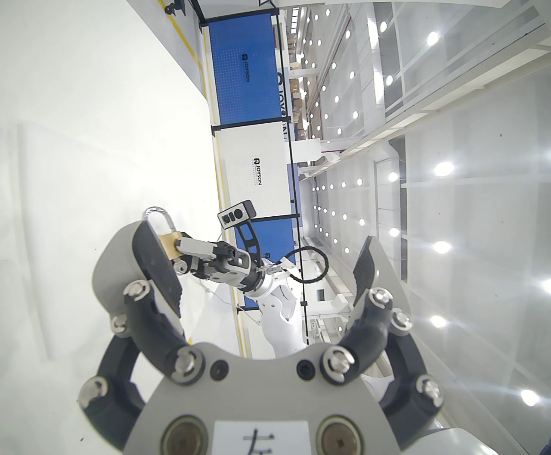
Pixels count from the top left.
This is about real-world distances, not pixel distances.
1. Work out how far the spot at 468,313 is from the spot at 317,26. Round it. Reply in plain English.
Around 689 centimeters.
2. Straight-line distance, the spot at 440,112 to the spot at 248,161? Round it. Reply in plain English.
Straight line: 323 centimeters.
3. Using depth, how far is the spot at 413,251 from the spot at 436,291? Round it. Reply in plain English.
Around 84 centimeters.
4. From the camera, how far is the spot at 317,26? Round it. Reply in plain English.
That's 479 centimeters.
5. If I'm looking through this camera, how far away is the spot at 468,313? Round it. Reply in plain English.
The camera is 310 centimeters from the spot at 468,313.
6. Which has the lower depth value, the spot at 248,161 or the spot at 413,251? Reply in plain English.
The nearer one is the spot at 248,161.
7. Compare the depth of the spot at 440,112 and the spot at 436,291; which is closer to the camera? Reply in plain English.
The spot at 440,112 is the nearer one.
